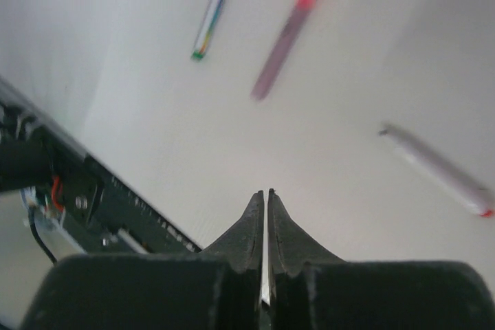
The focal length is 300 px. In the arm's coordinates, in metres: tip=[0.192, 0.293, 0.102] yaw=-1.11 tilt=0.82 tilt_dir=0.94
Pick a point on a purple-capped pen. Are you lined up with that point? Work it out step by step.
Purple-capped pen: at (291, 24)
Going straight down, the gripper lands at: (320, 166)
Error right in the image ~ -0.026 m
Error up in the image ~ 0.109 m
Image right, in the arm's axes = (cos(yaw), sin(yaw)) = (cos(-1.11), sin(-1.11)) = (0.445, -0.896)
Image up, in the arm's axes = (-sin(yaw), cos(yaw)) = (0.896, 0.445)
Move = error right * image right + error up * image up = -0.026 * (0.445, -0.896) + 0.109 * (0.896, 0.445) = (0.086, 0.072) m
Target = tip + move = (0.192, 0.293) + (0.086, 0.072) = (0.278, 0.365) m
Distance to move = sqrt(0.086**2 + 0.072**2) = 0.112 m
Lined up (within 0.02 m)? 0.112 >= 0.02, so no
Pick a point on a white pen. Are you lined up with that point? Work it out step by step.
White pen: at (456, 182)
Going straight down, the gripper lands at: (320, 166)
Error right in the image ~ 0.094 m
Error up in the image ~ -0.003 m
Image right, in the arm's axes = (cos(yaw), sin(yaw)) = (cos(-1.11), sin(-1.11)) = (0.445, -0.896)
Image up, in the arm's axes = (-sin(yaw), cos(yaw)) = (0.896, 0.445)
Move = error right * image right + error up * image up = 0.094 * (0.445, -0.896) + (-0.003) * (0.896, 0.445) = (0.039, -0.086) m
Target = tip + move = (0.192, 0.293) + (0.039, -0.086) = (0.231, 0.207) m
Distance to move = sqrt(0.039**2 + (-0.086)**2) = 0.094 m
Lined up (within 0.02 m)? 0.094 >= 0.02, so no
